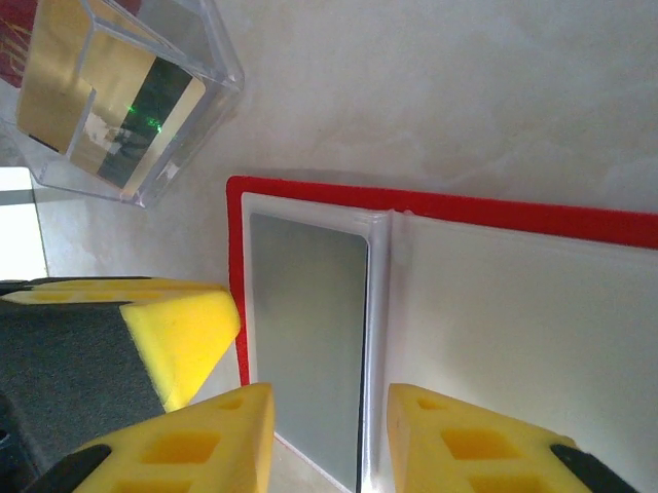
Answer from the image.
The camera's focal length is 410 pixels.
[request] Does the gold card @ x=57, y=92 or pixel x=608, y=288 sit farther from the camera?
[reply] The gold card @ x=57, y=92, it's more distant.
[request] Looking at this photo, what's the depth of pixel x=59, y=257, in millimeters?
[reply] The camera is 345 millimeters from pixel x=59, y=257.
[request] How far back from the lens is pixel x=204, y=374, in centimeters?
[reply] The camera is 12.2 centimeters from pixel x=204, y=374.
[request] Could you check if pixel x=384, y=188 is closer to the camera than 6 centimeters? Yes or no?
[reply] No
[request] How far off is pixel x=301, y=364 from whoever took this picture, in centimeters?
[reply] Estimated at 14.0 centimeters.
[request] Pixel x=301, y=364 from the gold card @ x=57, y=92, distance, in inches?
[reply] Around 5.6 inches, point to point.
